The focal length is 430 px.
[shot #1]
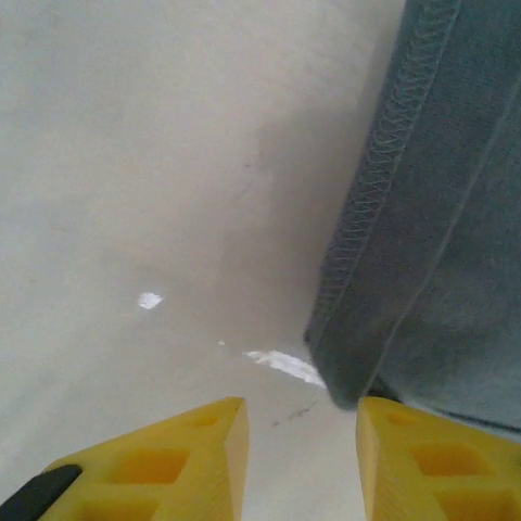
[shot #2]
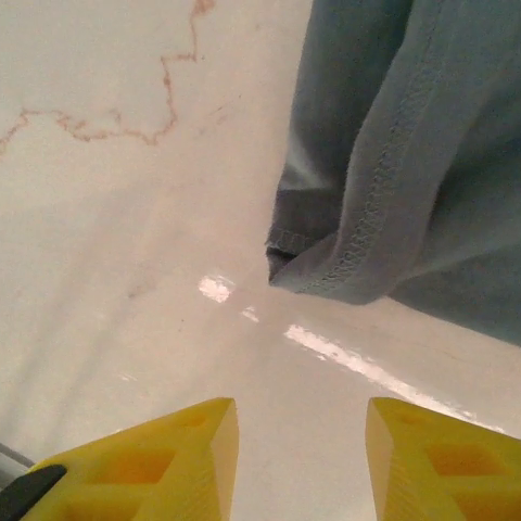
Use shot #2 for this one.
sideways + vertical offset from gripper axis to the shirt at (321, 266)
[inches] 0.2 to the right / 0.8 up
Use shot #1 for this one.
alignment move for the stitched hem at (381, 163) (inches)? 0.7 to the right / 1.9 up
